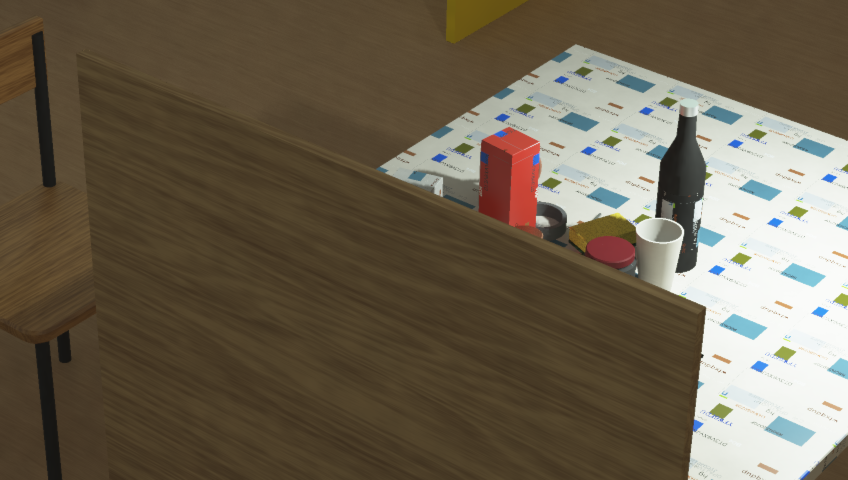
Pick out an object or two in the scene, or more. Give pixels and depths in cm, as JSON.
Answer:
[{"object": "sponge", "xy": [602, 229], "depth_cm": 356.9}, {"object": "cup", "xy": [658, 250], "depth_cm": 340.0}]

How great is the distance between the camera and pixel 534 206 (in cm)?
351.8

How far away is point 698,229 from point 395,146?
218.5cm

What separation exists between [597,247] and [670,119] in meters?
0.63

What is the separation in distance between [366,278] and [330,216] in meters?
0.10

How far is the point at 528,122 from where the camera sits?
3.94 meters

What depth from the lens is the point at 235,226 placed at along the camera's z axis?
3.00 m

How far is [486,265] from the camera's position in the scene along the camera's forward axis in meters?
2.72

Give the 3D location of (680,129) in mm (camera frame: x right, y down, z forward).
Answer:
(413, -178, 3403)

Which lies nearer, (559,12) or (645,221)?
(645,221)

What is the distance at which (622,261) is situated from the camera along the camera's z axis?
11.070 feet

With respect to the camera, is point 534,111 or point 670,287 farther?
point 534,111

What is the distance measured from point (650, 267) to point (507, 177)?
10.78 inches

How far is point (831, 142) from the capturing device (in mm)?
3899

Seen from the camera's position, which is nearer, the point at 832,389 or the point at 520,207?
the point at 832,389

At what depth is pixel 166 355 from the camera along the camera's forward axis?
3.24 metres

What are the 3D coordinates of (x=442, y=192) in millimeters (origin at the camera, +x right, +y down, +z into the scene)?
(32, -82, 3648)

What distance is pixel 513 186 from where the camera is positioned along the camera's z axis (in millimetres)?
3453
